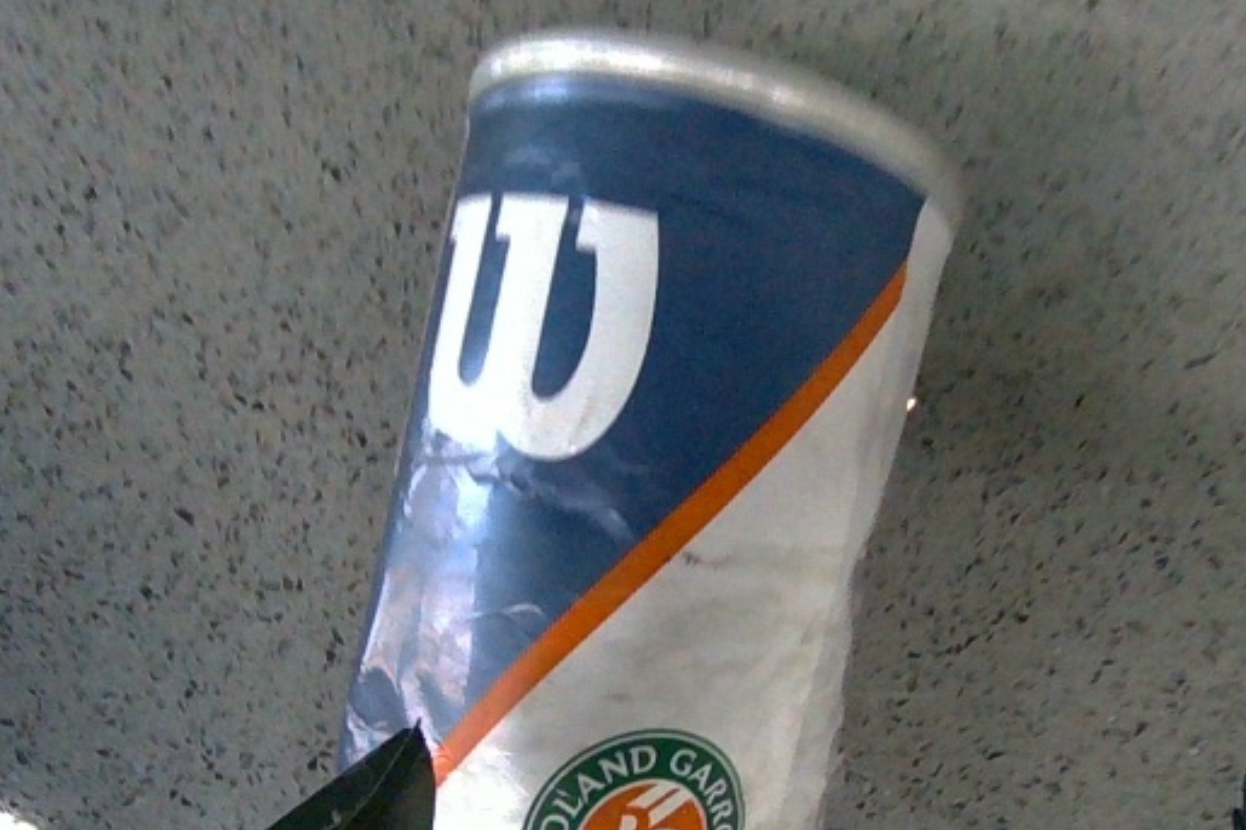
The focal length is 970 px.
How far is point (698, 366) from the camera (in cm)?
11.2
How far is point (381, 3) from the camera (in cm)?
18.3
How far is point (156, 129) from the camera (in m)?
0.186
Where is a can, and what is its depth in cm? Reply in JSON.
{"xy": [698, 250], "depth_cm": 11.1}
